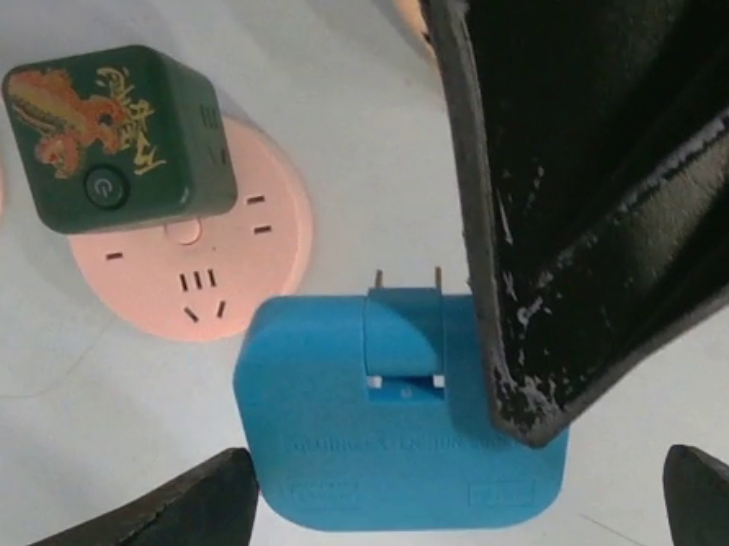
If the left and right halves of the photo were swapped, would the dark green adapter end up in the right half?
yes

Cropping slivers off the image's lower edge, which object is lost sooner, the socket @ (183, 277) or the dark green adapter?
the socket

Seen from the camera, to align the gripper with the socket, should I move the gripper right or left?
left

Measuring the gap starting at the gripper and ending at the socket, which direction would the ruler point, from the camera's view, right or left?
left

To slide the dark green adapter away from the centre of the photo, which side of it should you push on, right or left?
right

